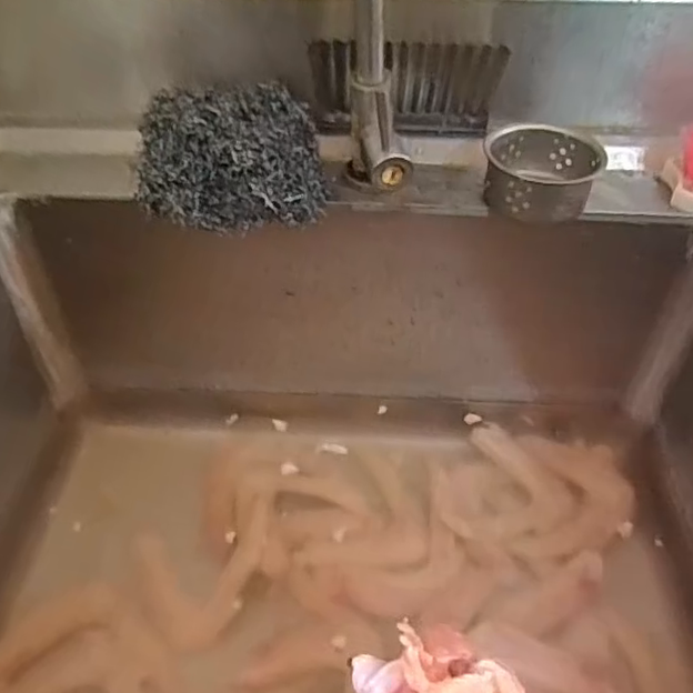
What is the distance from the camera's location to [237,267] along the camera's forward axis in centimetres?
50.8

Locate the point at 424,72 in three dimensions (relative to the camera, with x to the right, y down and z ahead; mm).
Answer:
(50, -176, 435)

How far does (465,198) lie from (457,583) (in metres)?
0.274

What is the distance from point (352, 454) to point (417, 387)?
0.079 metres

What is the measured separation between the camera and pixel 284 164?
0.428 m

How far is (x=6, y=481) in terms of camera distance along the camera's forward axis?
48.8cm

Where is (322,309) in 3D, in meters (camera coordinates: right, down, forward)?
(-0.018, -0.029, 0.522)

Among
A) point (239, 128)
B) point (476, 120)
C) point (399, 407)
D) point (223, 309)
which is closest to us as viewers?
point (239, 128)

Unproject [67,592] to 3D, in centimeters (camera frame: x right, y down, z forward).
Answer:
(-19.6, 17.2, 47.5)

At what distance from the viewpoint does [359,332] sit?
0.533m

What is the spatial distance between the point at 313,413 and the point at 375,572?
15.5 centimetres

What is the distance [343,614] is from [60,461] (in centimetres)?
25.7

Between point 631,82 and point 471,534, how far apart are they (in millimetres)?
350

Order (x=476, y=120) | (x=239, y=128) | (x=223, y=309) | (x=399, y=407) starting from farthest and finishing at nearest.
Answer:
(x=399, y=407) > (x=223, y=309) > (x=476, y=120) > (x=239, y=128)

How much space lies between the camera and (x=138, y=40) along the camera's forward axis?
60.4cm

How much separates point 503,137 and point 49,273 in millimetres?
342

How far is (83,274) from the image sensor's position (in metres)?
0.516

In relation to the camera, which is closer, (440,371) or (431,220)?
(431,220)

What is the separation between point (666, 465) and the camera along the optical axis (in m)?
0.525

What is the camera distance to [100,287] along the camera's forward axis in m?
0.525

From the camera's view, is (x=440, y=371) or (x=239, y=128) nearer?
(x=239, y=128)

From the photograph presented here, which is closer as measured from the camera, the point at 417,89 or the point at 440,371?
the point at 417,89

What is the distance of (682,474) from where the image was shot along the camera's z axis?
50.3 cm
